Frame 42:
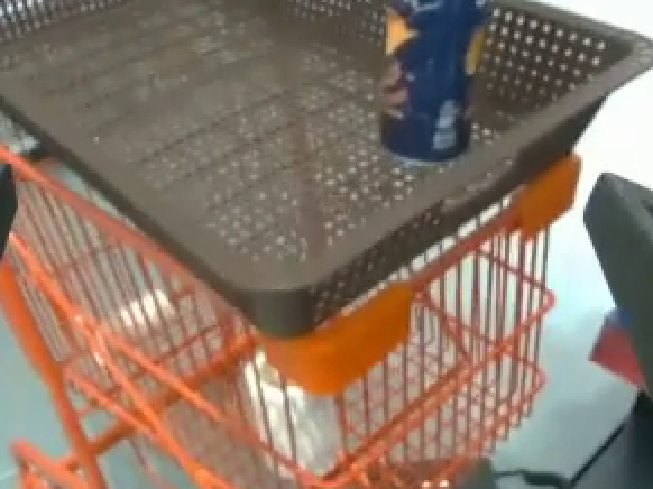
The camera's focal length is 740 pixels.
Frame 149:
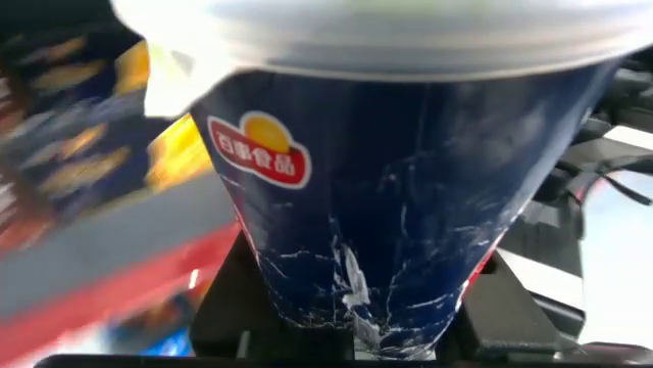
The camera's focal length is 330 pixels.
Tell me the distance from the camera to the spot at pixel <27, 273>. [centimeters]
Estimated at 29.5 centimeters.
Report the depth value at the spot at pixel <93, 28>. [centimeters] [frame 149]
Maybe 40.1 centimeters.
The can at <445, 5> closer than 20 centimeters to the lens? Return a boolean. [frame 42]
false
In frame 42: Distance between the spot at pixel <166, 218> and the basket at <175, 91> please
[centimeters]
It's about 26.5 centimeters.
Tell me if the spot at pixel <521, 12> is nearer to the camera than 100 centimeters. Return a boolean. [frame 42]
true
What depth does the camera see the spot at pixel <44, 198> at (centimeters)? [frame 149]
I'd estimate 30.8 centimeters.
